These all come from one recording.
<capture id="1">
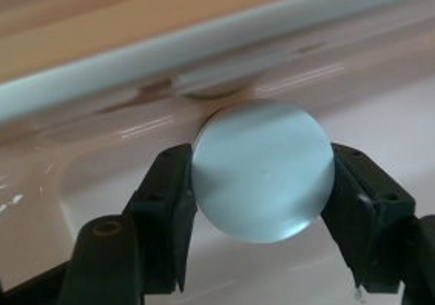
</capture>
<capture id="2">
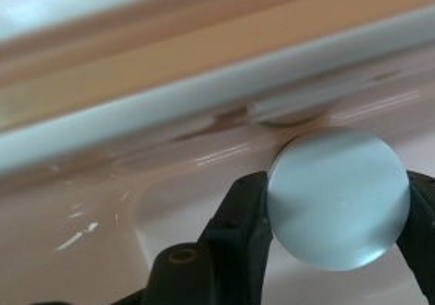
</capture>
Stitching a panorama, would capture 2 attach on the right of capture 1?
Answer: no
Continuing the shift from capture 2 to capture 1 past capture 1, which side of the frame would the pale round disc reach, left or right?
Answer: left
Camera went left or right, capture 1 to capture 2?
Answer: left
